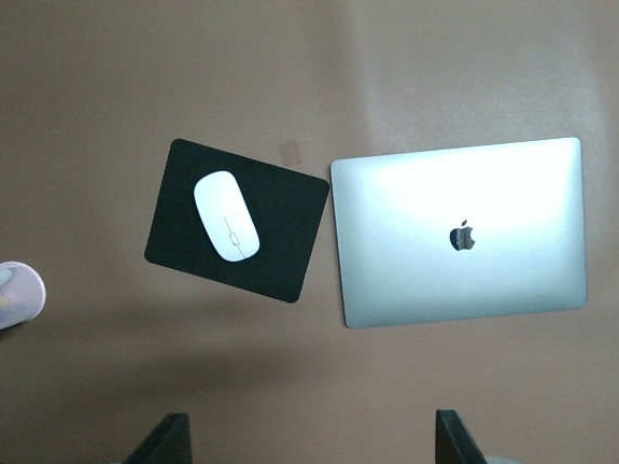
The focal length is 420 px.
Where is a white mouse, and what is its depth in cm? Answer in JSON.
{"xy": [226, 220], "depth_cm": 50.5}
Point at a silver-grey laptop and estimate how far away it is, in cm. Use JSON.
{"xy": [470, 232], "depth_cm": 51.4}
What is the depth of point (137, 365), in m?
0.554
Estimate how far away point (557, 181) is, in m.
0.505
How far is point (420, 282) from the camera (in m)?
0.523
